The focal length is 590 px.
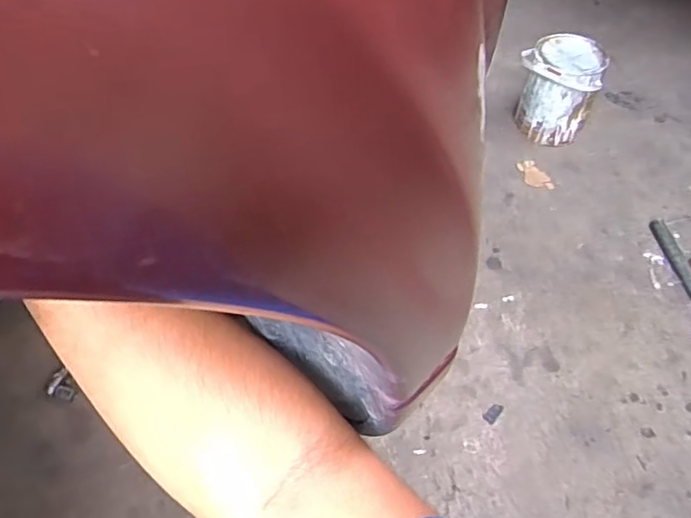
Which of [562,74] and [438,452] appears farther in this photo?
[562,74]

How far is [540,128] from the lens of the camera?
1368mm

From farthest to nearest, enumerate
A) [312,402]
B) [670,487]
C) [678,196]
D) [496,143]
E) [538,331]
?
[496,143] > [678,196] > [538,331] > [670,487] > [312,402]

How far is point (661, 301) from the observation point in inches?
43.29

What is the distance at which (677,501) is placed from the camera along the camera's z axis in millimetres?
887

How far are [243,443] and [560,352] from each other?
865 millimetres

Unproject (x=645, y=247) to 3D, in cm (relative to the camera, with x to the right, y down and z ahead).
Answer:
(59.7, -2.3, 119.0)

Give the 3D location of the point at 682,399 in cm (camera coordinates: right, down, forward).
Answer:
(55.0, 22.9, 97.9)

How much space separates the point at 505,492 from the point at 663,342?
15.92 inches

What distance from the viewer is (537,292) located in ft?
3.723

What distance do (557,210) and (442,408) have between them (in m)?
0.519

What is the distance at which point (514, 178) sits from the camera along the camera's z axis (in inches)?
51.42

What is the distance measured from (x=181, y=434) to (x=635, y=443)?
2.816 ft

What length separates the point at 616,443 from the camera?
3.099ft

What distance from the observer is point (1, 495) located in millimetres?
889

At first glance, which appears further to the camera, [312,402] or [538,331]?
[538,331]

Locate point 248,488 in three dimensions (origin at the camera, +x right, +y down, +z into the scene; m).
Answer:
(-0.049, 0.118, 0.302)

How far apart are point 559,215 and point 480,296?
0.869 feet

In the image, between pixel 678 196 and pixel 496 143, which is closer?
pixel 678 196

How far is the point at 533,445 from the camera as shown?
940 mm

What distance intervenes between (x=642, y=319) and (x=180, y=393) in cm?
99.5

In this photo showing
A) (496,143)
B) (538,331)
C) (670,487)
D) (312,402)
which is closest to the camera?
(312,402)

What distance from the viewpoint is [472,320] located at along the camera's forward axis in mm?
1110
